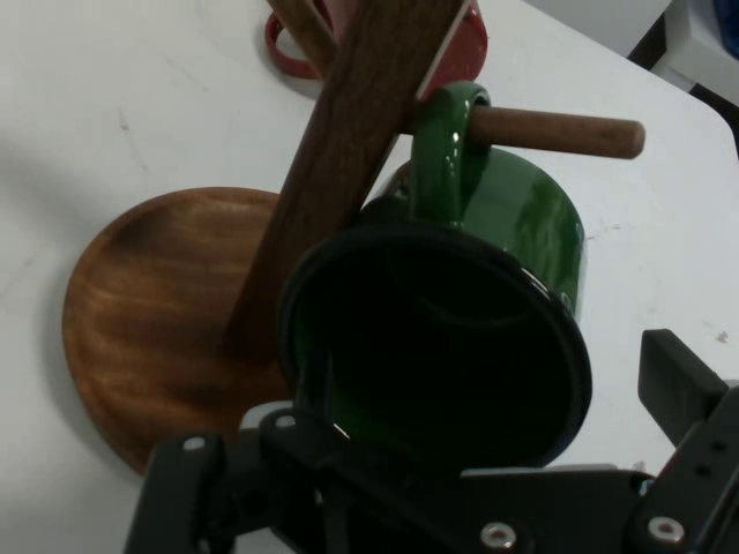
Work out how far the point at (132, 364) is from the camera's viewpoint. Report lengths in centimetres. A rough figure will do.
26 centimeters.
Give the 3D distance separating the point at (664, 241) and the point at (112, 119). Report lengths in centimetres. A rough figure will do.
36 centimeters.
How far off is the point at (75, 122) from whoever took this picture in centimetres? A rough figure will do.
34 centimeters.
